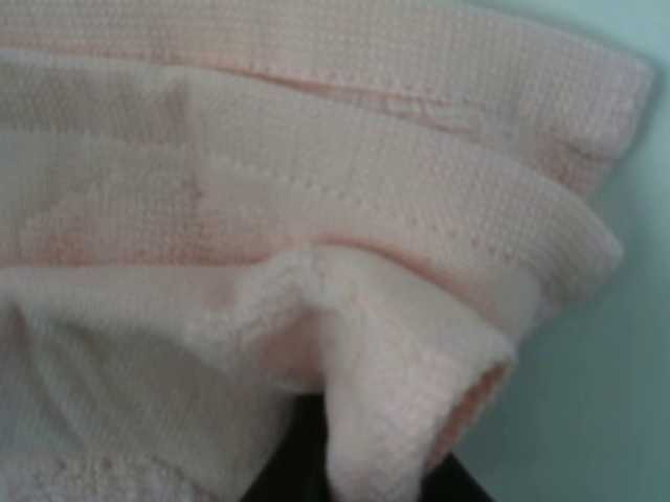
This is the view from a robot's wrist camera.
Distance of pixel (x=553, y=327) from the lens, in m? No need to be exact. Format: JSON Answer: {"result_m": 0.11}
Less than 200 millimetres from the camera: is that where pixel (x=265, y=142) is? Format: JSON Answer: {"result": true}
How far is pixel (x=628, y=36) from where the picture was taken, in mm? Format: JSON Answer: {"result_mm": 93}
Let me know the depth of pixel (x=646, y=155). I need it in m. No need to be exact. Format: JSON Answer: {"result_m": 0.10}
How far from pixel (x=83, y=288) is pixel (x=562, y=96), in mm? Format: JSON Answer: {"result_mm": 82}
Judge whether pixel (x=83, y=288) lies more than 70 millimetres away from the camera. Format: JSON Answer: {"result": true}
